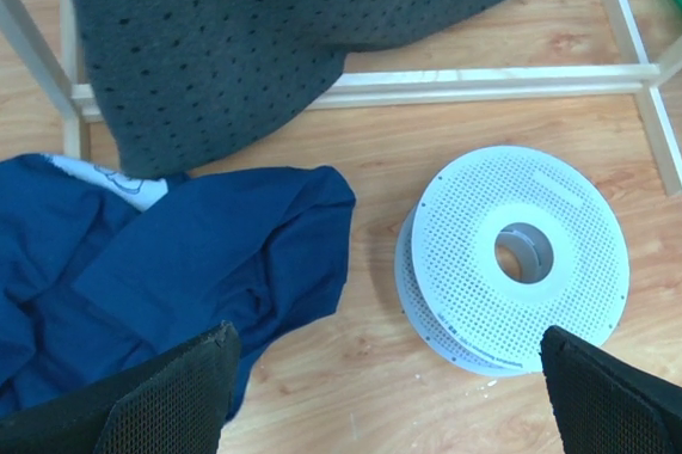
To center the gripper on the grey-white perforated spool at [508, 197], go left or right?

Right.

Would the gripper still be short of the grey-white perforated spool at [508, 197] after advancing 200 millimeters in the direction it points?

Yes.

